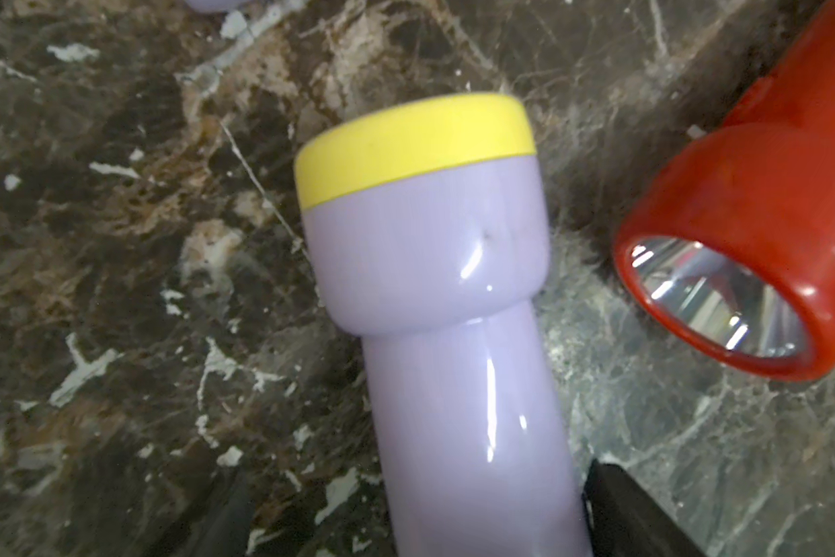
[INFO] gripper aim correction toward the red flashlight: Right: 6.1 centimetres; up: 5.2 centimetres.
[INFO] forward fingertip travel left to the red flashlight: 0.9 centimetres.
